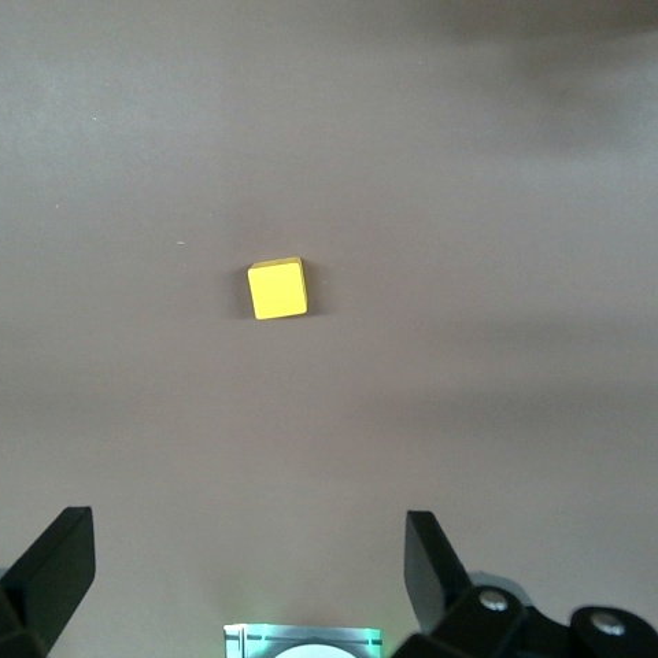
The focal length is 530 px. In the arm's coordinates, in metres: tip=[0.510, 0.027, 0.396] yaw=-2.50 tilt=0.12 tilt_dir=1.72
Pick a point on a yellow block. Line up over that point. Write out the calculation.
Yellow block: pixel (278, 294)
Spot straight below the gripper: (296, 310)
Offset right in the picture ≈ -0.017 m
Offset up in the picture ≈ 0.016 m
Picture right, in the arm's axes = (cos(yaw), sin(yaw)) = (cos(-2.50), sin(-2.50)) = (-0.801, -0.598)
Picture up, in the arm's axes = (-sin(yaw), cos(yaw)) = (0.598, -0.801)
Move = offset right × picture right + offset up × picture up = -0.017 × (-0.801, -0.598) + 0.016 × (0.598, -0.801) = (0.023, -0.003) m
New position = tip + move = (0.510, 0.027) + (0.023, -0.003) = (0.533, 0.024) m
Distance to move = √(0.023² + (-0.003)²) = 0.023 m
Lined up to begin with (within 0.02 m)? 0.023 ≥ 0.02, so no
